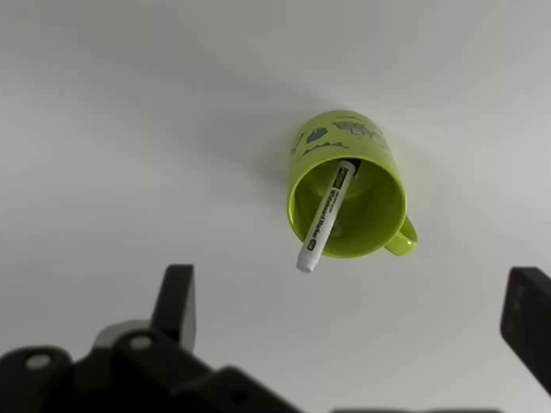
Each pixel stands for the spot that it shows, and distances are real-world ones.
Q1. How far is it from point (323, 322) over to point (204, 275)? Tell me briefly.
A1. The Euclidean distance from point (323, 322) to point (204, 275) measures 13.0 centimetres.

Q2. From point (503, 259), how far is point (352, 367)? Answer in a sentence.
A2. A string stretched from point (503, 259) to point (352, 367) would measure 19.0 centimetres.

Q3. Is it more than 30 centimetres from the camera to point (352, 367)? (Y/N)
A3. Y.

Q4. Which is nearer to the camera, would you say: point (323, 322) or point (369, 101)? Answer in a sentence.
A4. Between point (369, 101) and point (323, 322), the nearer to the camera turns out to be point (369, 101).

